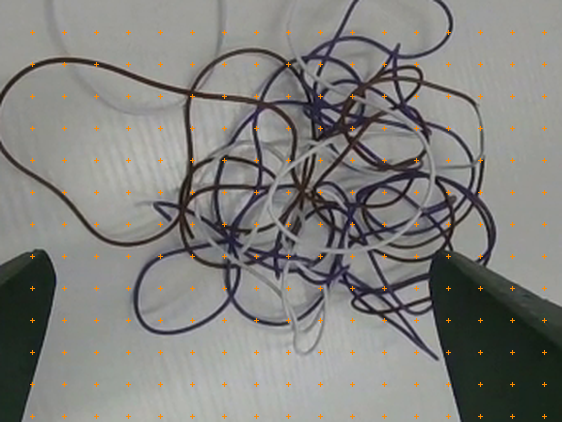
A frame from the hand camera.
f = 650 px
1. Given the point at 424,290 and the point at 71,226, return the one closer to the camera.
The point at 71,226.
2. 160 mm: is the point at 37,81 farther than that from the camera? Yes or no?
Yes.
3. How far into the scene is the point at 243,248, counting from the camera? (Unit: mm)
288 mm.
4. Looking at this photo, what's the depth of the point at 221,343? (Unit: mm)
292 mm.
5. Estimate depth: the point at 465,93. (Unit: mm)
327 mm.
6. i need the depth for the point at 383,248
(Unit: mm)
317 mm.
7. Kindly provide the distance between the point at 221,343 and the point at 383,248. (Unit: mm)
90 mm.
